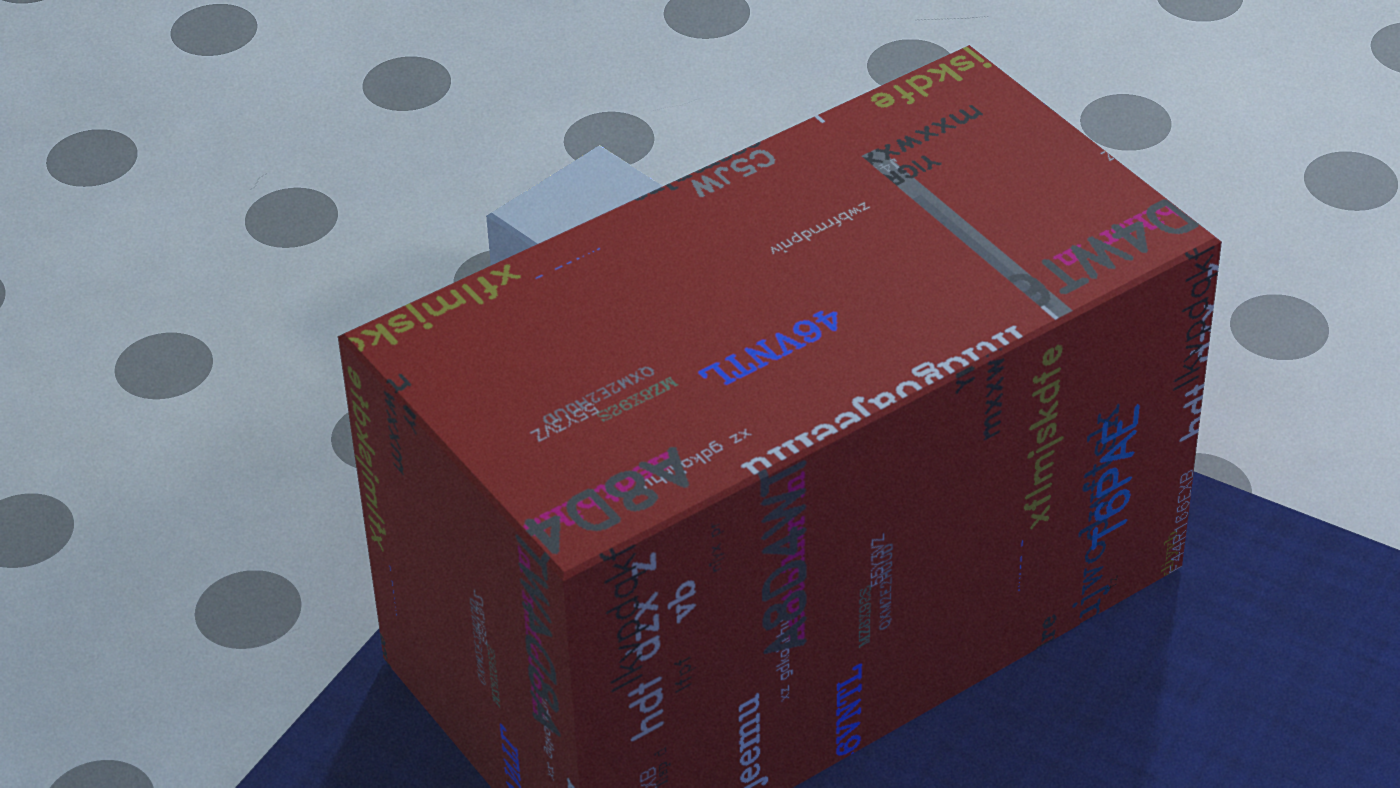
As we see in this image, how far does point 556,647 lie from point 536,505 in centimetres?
2.2

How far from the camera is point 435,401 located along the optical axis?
47.2 cm

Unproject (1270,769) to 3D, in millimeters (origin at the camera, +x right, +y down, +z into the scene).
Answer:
(96, 63, 515)

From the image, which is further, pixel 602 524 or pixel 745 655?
pixel 745 655

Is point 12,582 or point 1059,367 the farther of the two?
point 12,582

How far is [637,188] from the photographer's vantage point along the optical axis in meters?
0.584

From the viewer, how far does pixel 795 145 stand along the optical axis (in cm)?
51.5

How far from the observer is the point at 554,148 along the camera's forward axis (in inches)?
25.34

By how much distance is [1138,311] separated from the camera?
0.493 meters

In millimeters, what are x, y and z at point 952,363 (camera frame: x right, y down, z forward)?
(39, -5, 475)

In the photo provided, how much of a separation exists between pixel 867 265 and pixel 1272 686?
0.107 m

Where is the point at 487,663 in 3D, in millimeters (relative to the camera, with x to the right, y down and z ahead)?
(-34, 43, 490)

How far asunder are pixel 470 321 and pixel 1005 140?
0.098m

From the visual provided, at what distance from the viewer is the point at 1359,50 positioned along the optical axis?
661mm

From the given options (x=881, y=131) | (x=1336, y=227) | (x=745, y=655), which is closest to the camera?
(x=745, y=655)

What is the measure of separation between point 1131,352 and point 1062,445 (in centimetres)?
1.9

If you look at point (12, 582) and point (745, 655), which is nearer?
point (745, 655)

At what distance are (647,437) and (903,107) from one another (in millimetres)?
90

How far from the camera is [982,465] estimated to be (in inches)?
19.37

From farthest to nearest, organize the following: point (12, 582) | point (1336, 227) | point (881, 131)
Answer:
1. point (1336, 227)
2. point (12, 582)
3. point (881, 131)

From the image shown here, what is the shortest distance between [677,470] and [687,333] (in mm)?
30

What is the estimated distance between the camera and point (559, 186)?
58.5cm

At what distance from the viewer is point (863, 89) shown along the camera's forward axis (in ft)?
2.151
